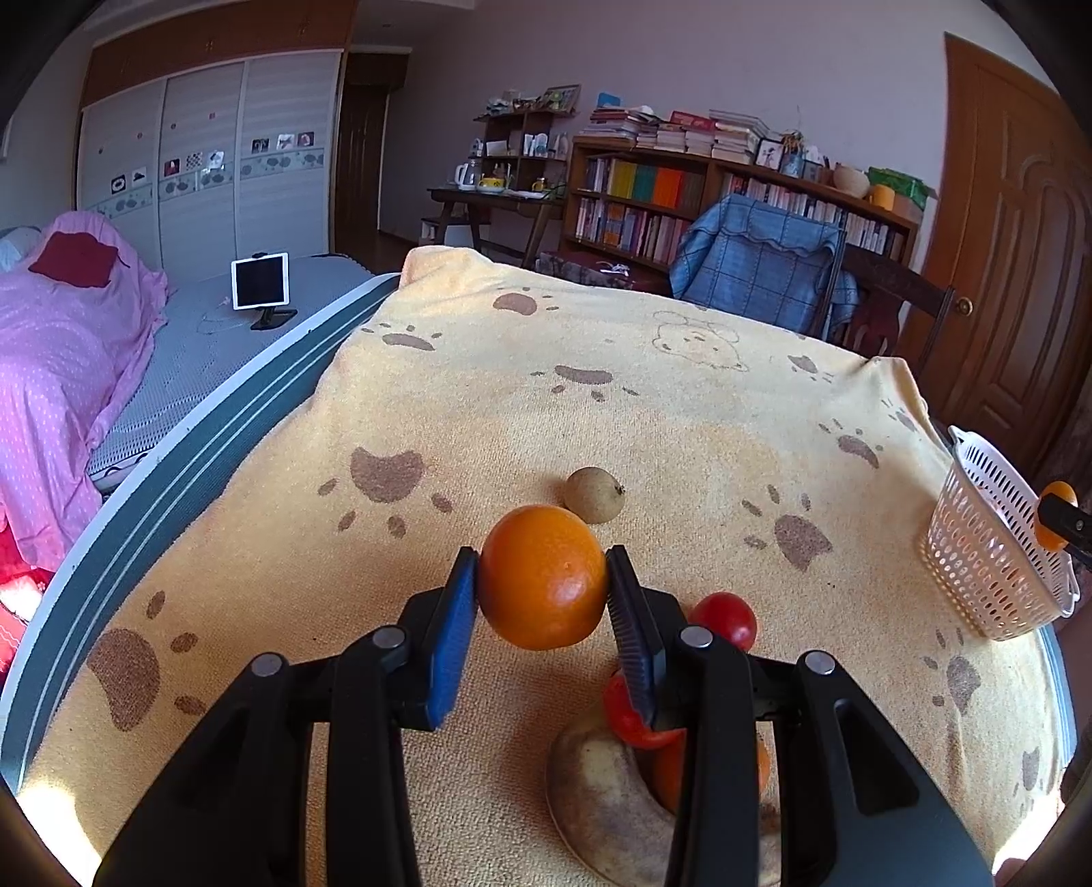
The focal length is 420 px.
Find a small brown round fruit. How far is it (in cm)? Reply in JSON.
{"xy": [593, 494], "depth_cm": 18.9}
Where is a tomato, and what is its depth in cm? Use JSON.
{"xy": [627, 725], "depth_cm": 9.8}
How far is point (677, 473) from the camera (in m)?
0.229
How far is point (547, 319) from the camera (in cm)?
37.3
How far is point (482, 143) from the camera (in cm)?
233.1
